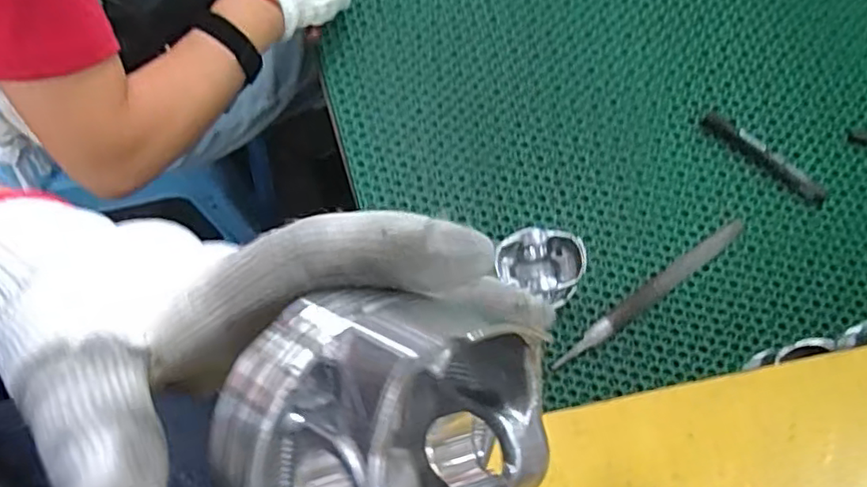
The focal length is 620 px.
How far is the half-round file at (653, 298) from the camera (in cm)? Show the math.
Endpoints: (553, 368), (741, 225)
True span ≈ 23.2 cm
Span in pixels = √((741 - 553)² + (368 - 225)²) = 236 px
Distance from the camera = focal length × true span / span in pixels = 620 × 23.2 / 236 = 60.9 cm
